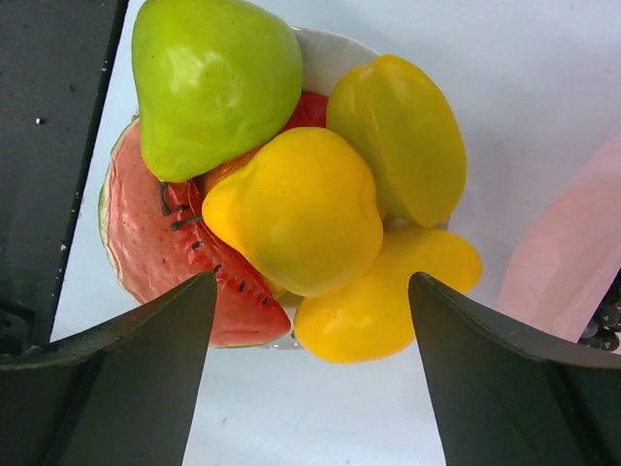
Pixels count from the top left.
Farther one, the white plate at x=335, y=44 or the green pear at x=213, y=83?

white plate

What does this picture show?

A gripper's two dark fingers reach over a white surface with a pile of fruit on it, including a green piece, several yellow pieces and red watermelon-like slices.

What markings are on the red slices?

Small dark seed-like marks

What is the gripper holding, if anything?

The gripper's fingers are open and it isn't holding anything.

